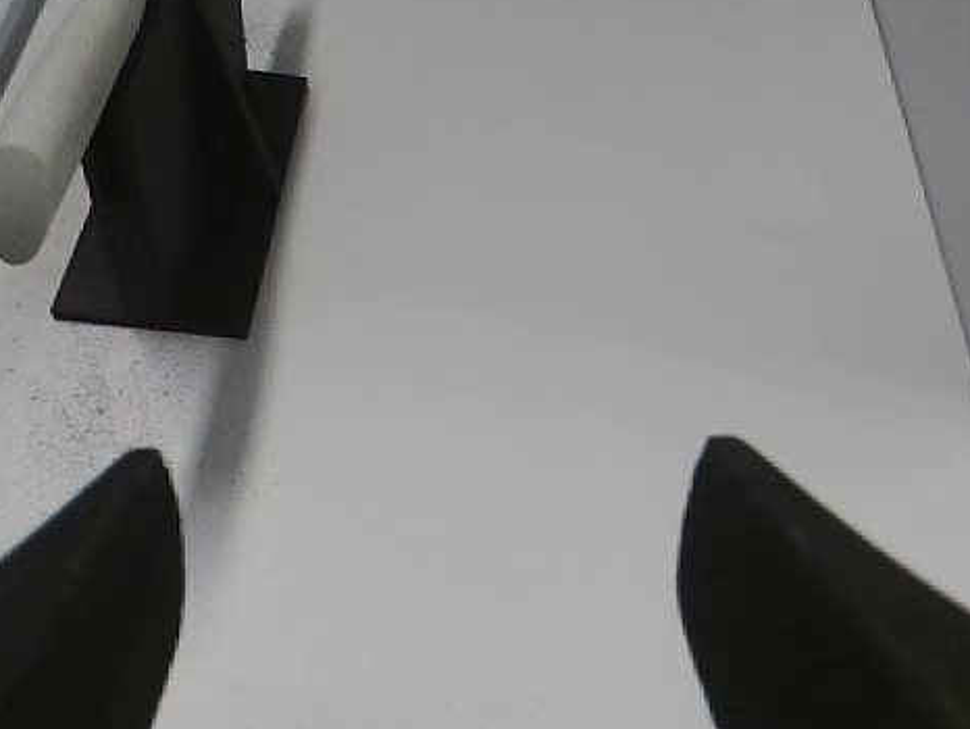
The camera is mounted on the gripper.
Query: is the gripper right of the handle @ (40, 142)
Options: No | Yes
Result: Yes
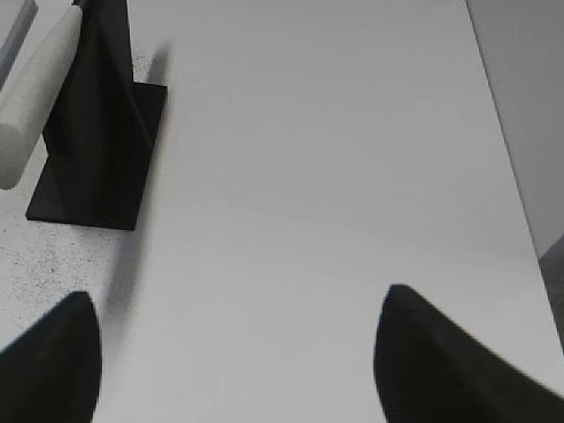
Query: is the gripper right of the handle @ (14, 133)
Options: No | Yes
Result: Yes
